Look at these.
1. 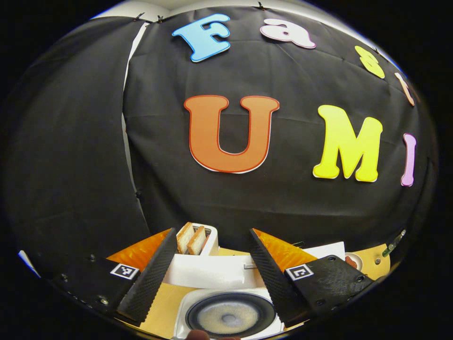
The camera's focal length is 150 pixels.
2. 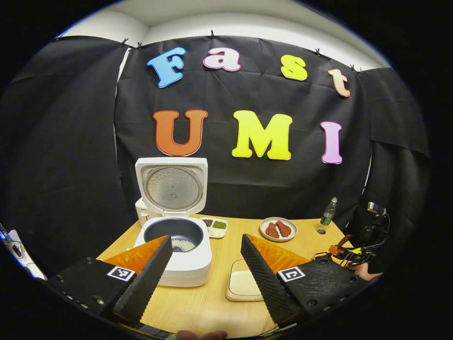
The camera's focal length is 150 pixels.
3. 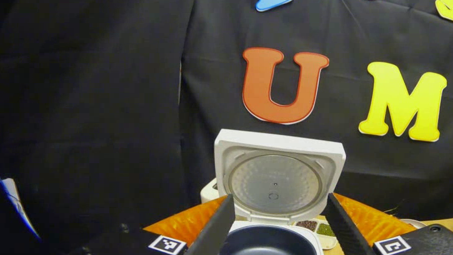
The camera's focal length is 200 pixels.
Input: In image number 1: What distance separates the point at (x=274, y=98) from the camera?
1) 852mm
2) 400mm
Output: 2)
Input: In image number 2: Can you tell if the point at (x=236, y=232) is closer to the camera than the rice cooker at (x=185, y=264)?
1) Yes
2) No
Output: 2)
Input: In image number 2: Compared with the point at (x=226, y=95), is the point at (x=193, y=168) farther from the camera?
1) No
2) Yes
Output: 1)
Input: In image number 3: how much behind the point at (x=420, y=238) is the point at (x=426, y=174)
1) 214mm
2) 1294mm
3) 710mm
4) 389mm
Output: 4)
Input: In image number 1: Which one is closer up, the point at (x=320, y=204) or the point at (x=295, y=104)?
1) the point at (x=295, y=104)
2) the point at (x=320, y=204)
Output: 1)
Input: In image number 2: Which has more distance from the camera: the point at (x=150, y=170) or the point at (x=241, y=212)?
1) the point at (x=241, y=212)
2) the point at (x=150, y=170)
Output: 1)
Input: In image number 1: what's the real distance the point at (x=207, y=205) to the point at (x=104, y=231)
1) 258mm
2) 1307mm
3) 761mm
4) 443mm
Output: 4)
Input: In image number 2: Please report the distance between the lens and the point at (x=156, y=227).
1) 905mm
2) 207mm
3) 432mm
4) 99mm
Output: 3)
